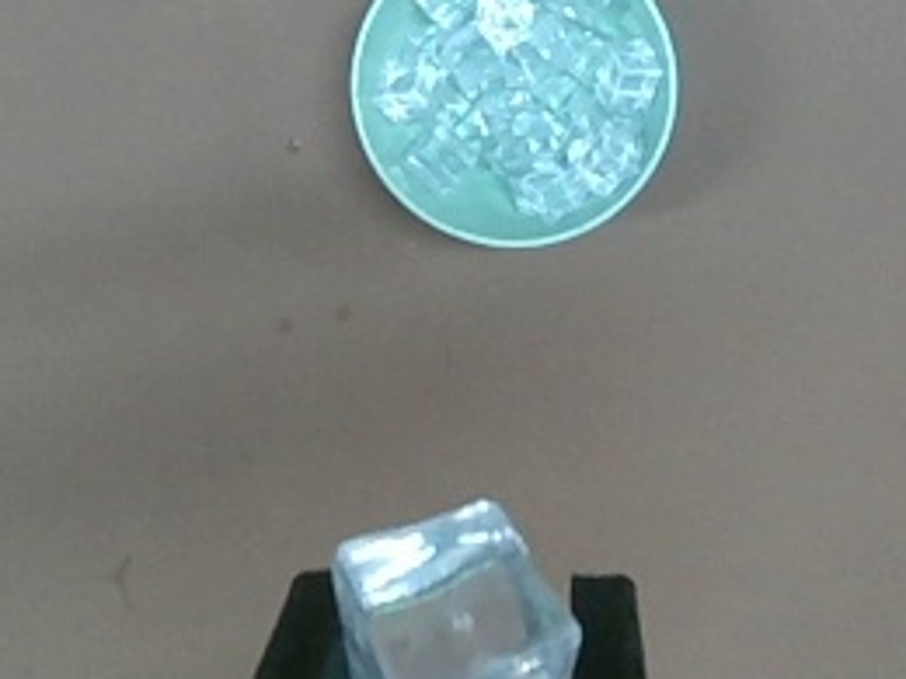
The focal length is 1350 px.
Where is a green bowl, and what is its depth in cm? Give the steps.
Position in the image: (479, 210)
Opposite edges: (353, 85), (677, 85)
Size in the image = 677 - 353 = 324 px
Physical size ≈ 13.5 cm
Distance = focal length · physical size / size in the image = 1350 · 13.5 / 324 = 56.2 cm
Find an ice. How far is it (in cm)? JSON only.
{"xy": [461, 645], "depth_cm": 14.5}
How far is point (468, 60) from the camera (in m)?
0.571
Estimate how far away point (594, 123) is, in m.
0.576
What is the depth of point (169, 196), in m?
0.620
